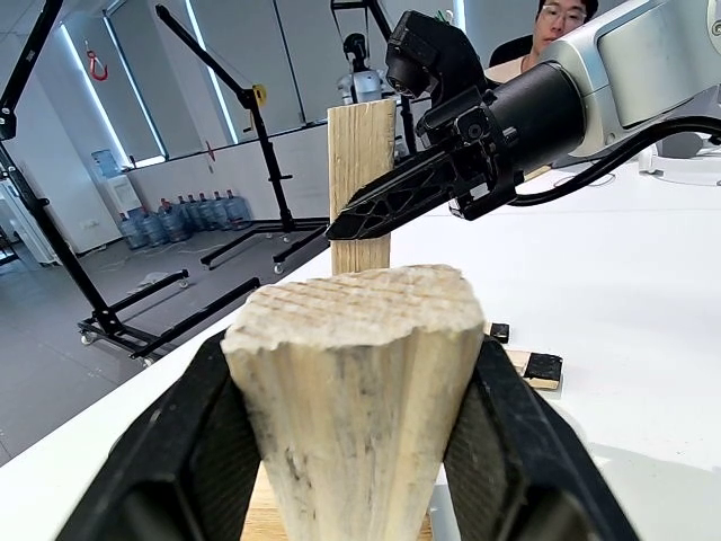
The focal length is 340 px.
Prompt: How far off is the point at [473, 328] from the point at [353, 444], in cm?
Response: approximately 3cm

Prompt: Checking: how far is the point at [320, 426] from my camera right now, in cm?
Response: approximately 7cm

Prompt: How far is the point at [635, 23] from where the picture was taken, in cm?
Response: approximately 15cm

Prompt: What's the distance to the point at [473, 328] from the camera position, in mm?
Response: approximately 60mm

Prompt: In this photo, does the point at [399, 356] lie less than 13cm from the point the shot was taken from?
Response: yes

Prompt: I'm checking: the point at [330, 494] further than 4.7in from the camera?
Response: no

